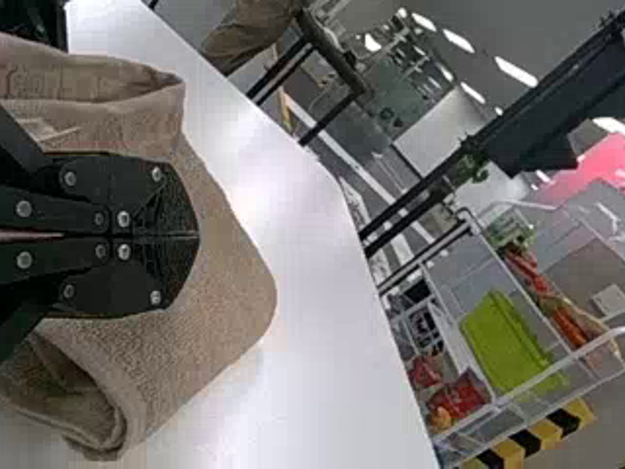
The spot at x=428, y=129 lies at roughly 731.5 cm from the camera.
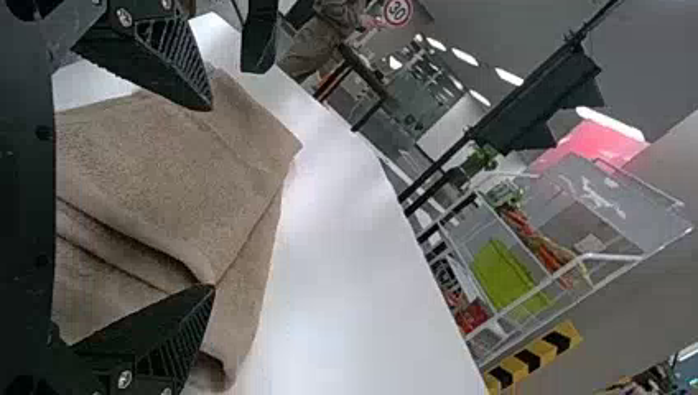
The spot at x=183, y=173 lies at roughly 30.3 cm from the camera.
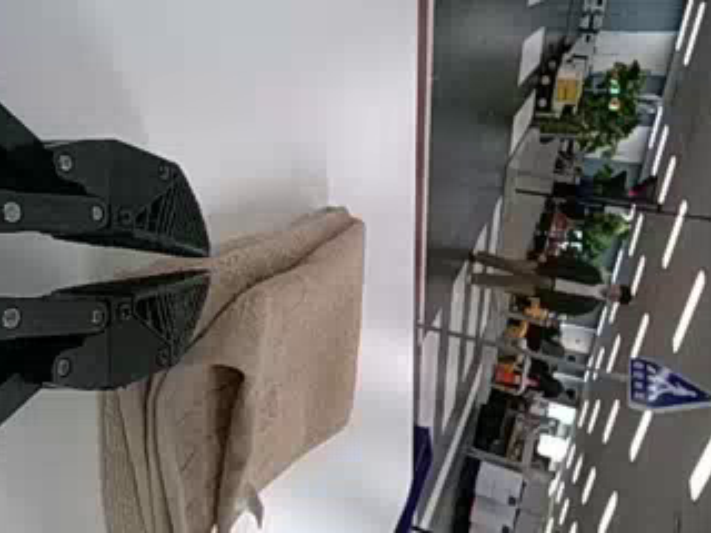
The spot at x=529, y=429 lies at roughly 958.0 cm from the camera.
